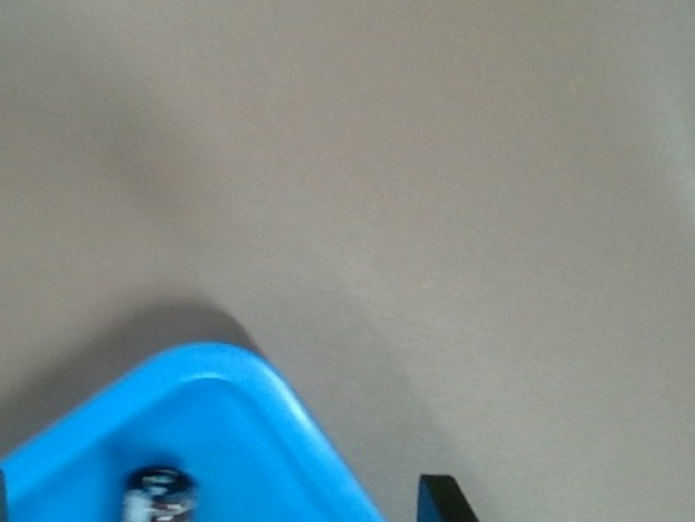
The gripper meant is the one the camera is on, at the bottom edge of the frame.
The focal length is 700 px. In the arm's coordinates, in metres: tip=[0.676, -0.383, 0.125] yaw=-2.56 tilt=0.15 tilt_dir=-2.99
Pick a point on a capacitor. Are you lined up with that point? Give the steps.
Capacitor: pixel (161, 492)
Going straight down, the gripper lands at: (193, 381)
Gap right in the picture: about -0.014 m
Gap up in the picture: about -0.054 m
Picture right, in the arm's axes = (cos(yaw), sin(yaw)) = (cos(-2.56), sin(-2.56)) = (-0.836, -0.549)
Picture up, in the arm's axes = (-sin(yaw), cos(yaw)) = (0.549, -0.836)
Move = gap right * picture right + gap up * picture up = -0.014 * (-0.836, -0.549) + (-0.054) * (0.549, -0.836) = (-0.018, 0.053) m
Target = tip + move = (0.676, -0.383) + (-0.018, 0.053) = (0.658, -0.330) m
Length of the move = sqrt((-0.018)^2 + 0.053^2) = 0.056 m
Lined up (within 0.02 m)? 0.056 >= 0.02, so no
